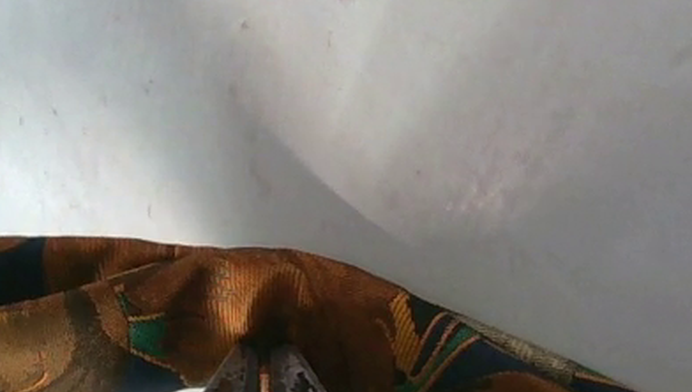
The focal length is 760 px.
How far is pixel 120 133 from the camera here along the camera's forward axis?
0.571 ft

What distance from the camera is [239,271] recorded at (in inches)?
5.29

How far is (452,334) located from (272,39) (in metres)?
0.060

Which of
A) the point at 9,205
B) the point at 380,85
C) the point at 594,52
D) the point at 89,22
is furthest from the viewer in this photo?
the point at 9,205

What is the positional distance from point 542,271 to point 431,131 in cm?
2.7

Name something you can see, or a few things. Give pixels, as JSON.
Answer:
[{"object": "tie", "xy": [92, 311]}]

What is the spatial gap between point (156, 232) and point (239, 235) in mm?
29

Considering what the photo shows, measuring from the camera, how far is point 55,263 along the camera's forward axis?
0.438 ft

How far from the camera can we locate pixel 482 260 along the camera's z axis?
123 millimetres

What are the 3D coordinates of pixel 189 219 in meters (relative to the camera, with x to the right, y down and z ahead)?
(-0.035, 0.005, 0.167)

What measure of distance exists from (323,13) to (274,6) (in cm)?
1.1

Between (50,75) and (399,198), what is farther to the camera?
(50,75)

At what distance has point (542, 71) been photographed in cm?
10.9

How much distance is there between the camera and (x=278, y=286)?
0.134 metres

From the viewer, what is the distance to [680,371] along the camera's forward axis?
10.8cm

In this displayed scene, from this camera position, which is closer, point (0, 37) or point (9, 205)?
point (0, 37)

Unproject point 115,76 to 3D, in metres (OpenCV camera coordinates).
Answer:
(-0.052, -0.027, 0.169)

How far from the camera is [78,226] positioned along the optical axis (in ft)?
0.648
